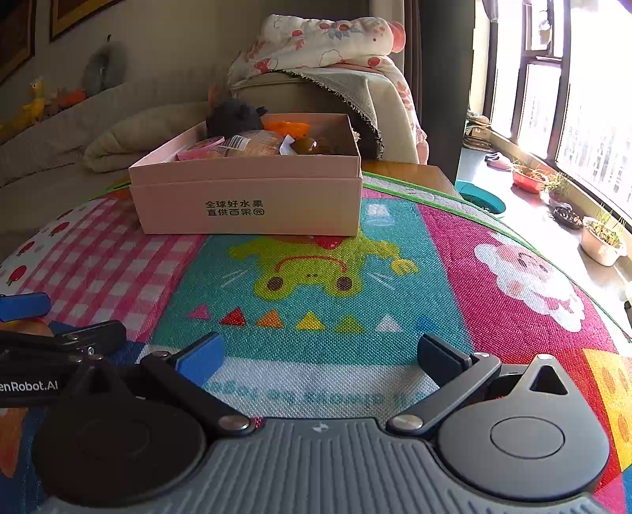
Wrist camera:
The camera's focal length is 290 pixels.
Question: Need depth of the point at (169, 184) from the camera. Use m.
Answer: Depth: 0.211 metres.

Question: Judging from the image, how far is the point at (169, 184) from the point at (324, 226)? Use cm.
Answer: Roughly 13.3 centimetres in a straight line.

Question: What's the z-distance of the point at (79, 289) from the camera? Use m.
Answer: I'd estimate 0.183 metres.

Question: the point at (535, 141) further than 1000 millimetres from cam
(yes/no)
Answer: Yes.

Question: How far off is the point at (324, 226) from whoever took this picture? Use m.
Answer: 0.232 metres, roughly.

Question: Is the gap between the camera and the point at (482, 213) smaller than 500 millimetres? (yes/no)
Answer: Yes.

